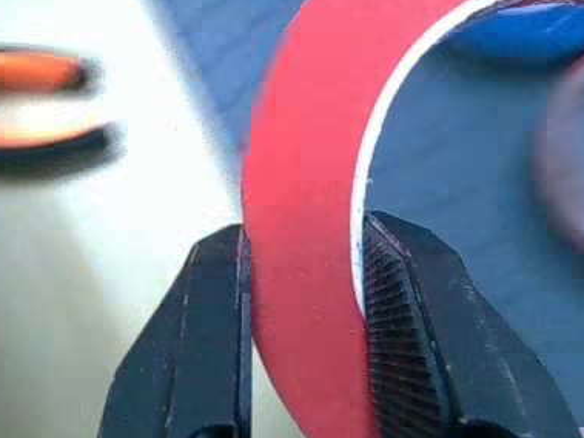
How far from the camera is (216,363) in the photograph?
64 millimetres

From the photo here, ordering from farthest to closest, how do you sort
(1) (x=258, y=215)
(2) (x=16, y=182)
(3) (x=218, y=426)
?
(2) (x=16, y=182) → (1) (x=258, y=215) → (3) (x=218, y=426)

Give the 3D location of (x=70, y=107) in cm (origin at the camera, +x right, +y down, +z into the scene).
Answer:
(-10.2, -5.2, 27.3)

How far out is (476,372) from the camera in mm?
63

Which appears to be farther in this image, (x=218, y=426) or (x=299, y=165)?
(x=299, y=165)

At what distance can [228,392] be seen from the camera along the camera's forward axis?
61mm

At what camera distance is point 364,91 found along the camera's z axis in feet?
0.30

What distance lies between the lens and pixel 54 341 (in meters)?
0.23

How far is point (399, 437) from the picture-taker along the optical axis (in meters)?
0.07

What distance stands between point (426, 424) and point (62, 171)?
226 mm

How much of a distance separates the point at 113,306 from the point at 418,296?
200mm

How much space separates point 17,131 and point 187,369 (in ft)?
0.72

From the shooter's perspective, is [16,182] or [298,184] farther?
[16,182]

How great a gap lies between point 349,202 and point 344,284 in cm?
1.2

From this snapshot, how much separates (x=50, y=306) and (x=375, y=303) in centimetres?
18.2

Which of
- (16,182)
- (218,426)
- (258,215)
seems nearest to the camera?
(218,426)

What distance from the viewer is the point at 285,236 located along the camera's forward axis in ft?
0.29

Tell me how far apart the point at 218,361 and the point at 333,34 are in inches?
2.12

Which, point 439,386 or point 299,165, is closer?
point 439,386

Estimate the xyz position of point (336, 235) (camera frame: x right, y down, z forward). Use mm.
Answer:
(6, 2, 89)

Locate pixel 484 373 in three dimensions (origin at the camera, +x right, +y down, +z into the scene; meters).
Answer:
(0.019, 0.016, 0.063)

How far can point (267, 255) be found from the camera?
8.8cm

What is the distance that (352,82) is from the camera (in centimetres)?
9.2
